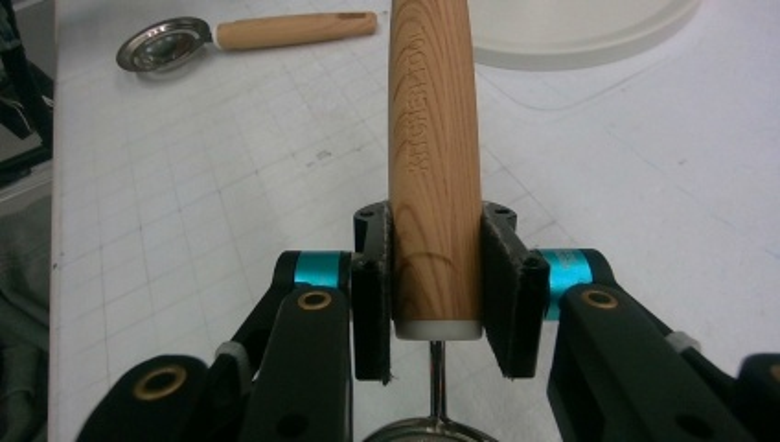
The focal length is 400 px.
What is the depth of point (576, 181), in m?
0.20
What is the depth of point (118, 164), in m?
0.26
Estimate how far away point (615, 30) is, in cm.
23.6
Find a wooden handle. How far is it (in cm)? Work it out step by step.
Pixel: (293, 30)
Opposite edges: (215, 37), (377, 22)
Span in the image = √((377 − 215)² + (37 − 22)²) = 163 px
Physical span ≈ 12.0 cm
Depth = focal length × physical span / span in the image = 400 × 12.0 / 163 = 29.4 cm
